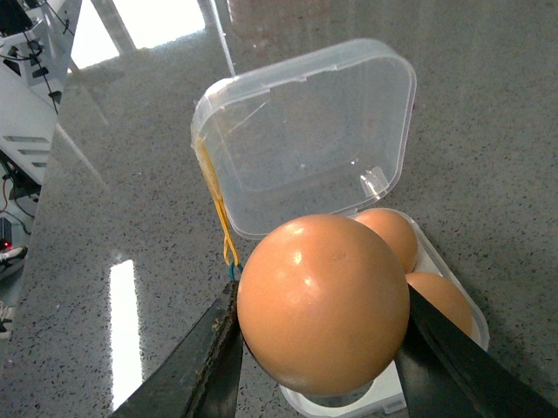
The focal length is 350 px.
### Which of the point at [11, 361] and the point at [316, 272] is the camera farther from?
point at [11, 361]

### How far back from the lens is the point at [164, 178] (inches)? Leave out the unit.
13.3

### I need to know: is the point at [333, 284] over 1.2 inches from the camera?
Yes.

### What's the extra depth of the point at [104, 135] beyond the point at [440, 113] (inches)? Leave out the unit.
3.6

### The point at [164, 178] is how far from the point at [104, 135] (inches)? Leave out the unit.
5.6

